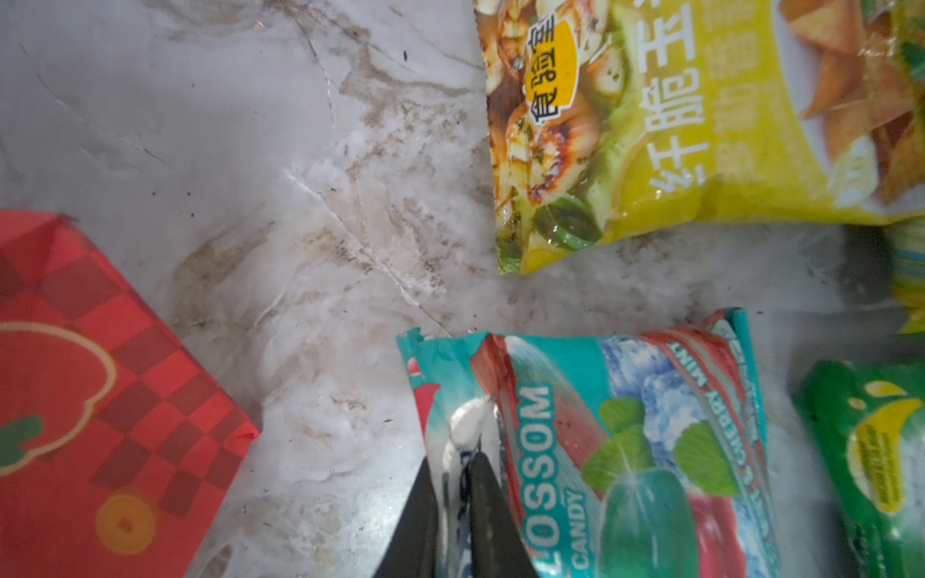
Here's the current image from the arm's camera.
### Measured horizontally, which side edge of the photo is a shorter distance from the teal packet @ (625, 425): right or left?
right

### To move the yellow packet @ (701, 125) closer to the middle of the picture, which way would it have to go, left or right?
left

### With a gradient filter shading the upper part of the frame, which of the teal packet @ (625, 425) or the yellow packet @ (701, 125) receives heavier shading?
the yellow packet

